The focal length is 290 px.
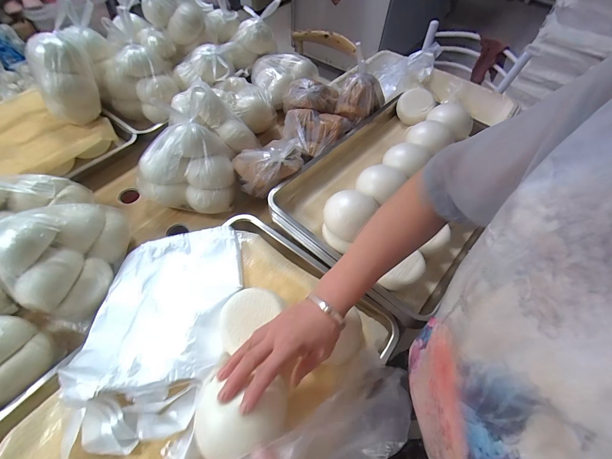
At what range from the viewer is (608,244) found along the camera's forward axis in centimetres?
15.9

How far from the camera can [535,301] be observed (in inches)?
7.28

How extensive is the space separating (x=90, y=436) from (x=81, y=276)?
0.783ft

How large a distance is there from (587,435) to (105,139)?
0.94 m

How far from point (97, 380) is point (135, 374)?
0.04 m

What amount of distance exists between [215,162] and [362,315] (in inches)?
16.91

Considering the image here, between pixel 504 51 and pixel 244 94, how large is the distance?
961 millimetres

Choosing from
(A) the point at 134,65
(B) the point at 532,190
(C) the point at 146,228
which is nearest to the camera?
(B) the point at 532,190

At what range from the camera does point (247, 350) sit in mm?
342

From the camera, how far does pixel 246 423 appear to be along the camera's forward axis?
303 millimetres

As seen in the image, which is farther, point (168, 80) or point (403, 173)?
point (168, 80)

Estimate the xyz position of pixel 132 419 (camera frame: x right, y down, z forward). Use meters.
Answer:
(-0.226, 0.248, 0.375)

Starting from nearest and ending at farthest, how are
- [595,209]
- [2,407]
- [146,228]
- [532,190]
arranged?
[595,209] < [532,190] < [2,407] < [146,228]

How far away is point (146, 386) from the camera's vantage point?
374mm

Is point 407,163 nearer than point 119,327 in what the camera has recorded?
No

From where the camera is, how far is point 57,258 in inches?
18.34

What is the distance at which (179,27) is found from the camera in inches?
31.13

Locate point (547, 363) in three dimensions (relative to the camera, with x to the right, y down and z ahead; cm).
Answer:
(14.8, 8.2, 17.6)

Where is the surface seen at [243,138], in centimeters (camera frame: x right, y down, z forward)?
(-15.3, -22.2, 70.3)

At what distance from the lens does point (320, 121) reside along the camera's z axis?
0.72 meters

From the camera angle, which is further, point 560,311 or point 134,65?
point 134,65

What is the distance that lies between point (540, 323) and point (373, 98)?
71.6 cm

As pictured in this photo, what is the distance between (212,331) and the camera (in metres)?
0.43
